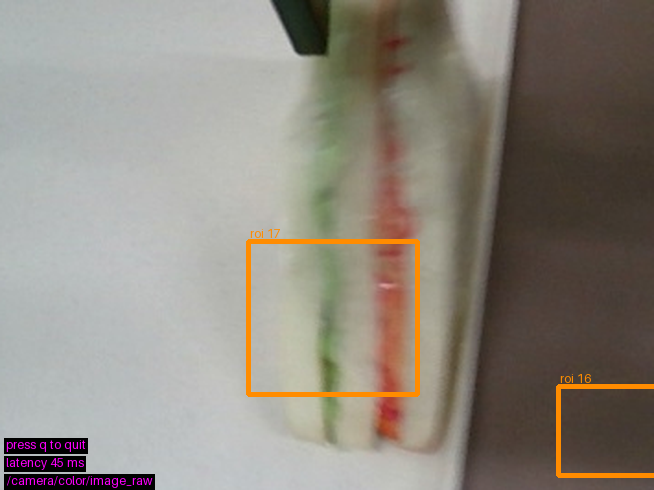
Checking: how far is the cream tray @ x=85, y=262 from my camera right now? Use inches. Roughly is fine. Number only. 11
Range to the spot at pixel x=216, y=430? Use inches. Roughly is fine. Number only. 10
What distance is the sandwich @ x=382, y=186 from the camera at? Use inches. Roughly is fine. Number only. 7
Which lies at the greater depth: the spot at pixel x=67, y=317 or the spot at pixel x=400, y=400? spot at pixel x=67, y=317
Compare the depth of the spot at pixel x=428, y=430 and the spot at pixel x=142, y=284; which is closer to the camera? spot at pixel x=428, y=430
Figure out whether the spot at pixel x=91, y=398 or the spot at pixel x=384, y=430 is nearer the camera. spot at pixel x=384, y=430
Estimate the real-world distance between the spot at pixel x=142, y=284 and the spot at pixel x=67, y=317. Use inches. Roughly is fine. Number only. 1
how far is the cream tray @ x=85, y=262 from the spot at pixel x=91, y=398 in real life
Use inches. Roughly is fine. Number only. 2
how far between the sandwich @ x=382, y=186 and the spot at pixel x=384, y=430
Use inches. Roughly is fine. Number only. 3
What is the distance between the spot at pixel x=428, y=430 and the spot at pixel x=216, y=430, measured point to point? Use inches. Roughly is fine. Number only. 3
